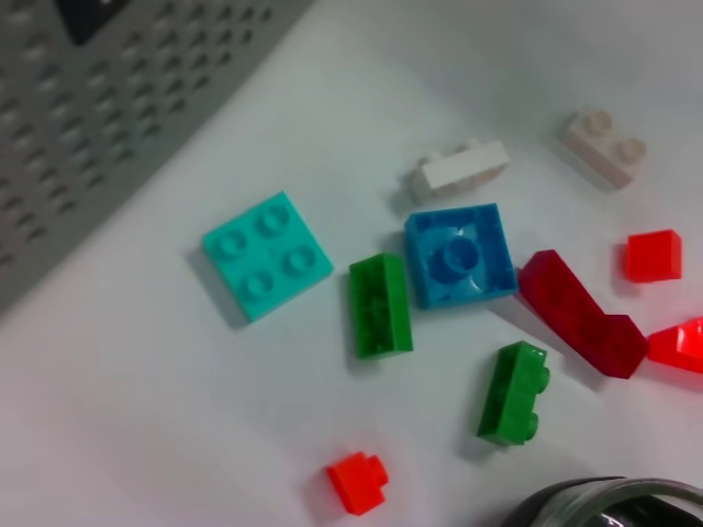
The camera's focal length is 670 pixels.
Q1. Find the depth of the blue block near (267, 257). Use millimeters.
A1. 212mm.

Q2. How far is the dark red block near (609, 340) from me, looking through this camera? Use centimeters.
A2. 22.7cm.

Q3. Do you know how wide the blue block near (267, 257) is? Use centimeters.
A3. 3.1cm.

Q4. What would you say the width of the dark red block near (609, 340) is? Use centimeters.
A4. 1.6cm.

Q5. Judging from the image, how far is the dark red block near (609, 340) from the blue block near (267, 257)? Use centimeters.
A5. 11.8cm.

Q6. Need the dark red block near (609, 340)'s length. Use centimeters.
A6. 5.0cm.

